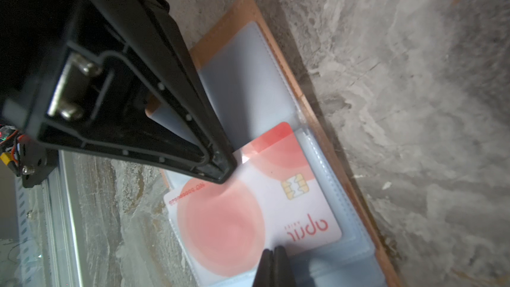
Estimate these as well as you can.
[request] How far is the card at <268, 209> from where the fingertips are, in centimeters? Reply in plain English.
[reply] The distance separating the card at <268, 209> from the fingertips is 2.3cm.
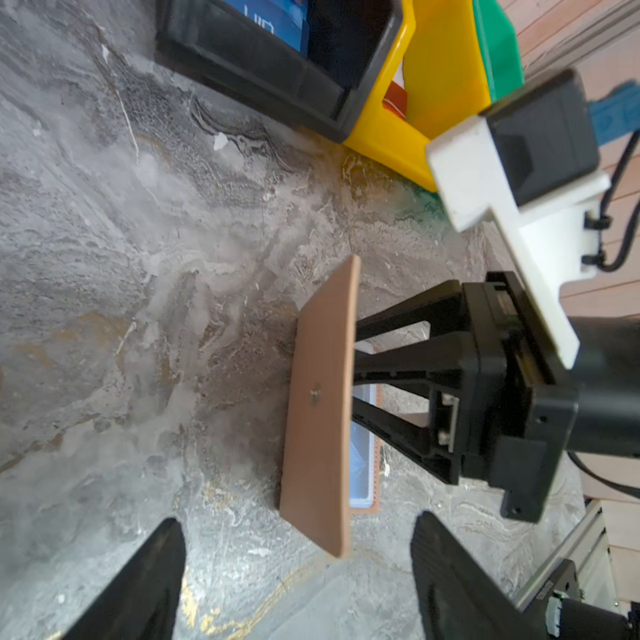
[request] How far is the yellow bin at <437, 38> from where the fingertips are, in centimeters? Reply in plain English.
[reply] The distance separating the yellow bin at <437, 38> from the fingertips is 37.0cm.
